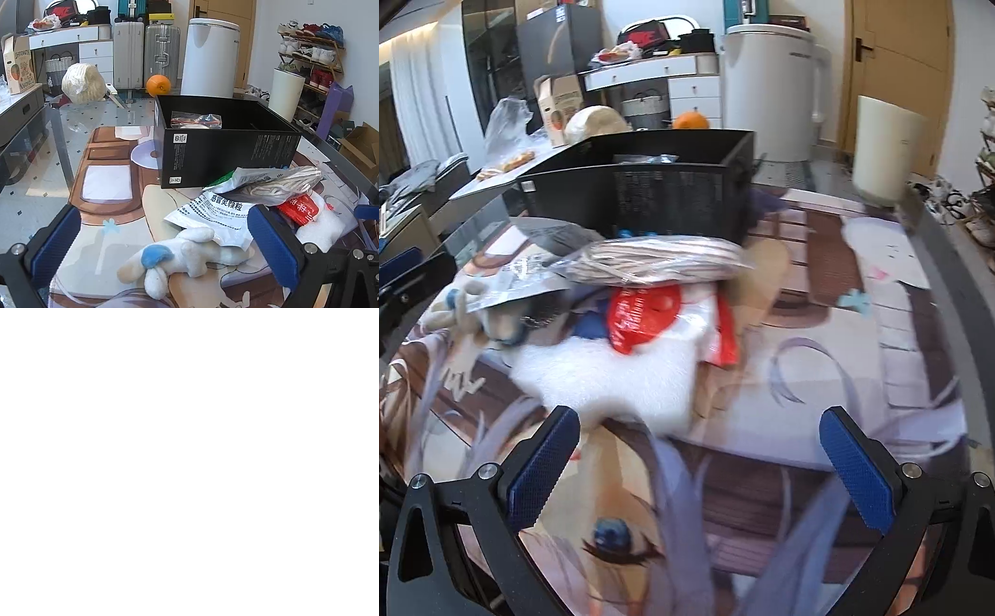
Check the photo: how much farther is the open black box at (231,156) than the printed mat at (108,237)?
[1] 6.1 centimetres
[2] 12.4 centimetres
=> 1
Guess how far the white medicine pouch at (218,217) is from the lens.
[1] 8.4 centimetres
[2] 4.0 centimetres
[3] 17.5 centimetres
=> 3
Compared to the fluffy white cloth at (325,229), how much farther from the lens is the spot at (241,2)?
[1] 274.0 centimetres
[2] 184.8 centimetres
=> 2
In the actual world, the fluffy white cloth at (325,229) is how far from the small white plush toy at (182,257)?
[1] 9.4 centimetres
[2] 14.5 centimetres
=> 2
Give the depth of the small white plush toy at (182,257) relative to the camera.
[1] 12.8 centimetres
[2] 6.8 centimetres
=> 1
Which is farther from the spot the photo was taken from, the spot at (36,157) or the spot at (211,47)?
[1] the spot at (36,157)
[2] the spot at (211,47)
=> 2
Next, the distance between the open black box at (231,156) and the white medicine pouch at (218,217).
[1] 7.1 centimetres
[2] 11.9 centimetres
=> 1
